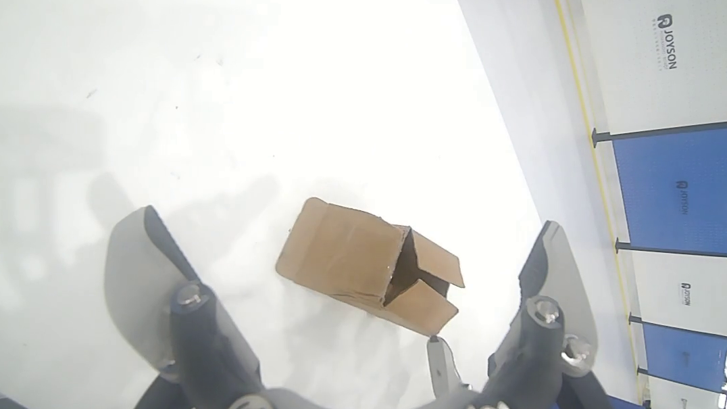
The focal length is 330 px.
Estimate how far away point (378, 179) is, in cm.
36.1
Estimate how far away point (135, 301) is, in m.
0.082
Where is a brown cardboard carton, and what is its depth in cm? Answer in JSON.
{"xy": [382, 268], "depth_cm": 25.8}
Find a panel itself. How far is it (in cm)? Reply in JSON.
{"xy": [682, 183], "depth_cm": 279.1}
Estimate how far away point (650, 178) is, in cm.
295.0
